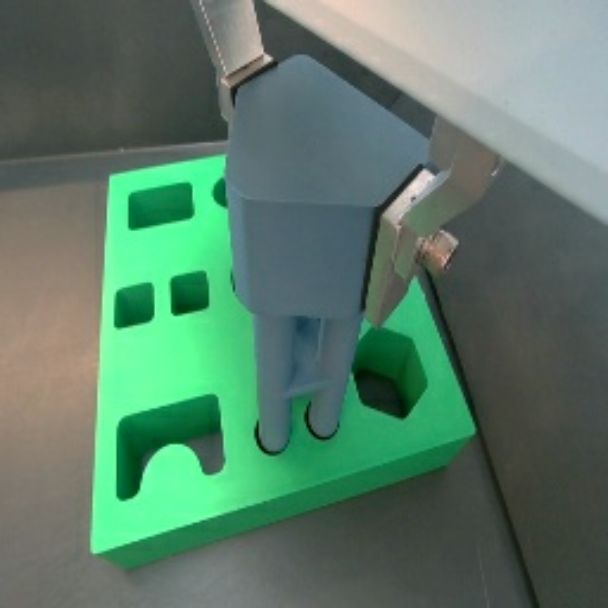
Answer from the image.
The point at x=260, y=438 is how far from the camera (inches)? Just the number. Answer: 9.2
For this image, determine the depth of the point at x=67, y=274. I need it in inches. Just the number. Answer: 13.1
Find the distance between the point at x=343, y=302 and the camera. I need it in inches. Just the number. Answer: 5.3
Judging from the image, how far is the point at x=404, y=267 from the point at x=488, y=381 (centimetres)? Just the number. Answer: 21.2
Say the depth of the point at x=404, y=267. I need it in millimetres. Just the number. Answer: 112
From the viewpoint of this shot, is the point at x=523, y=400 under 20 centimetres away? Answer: No
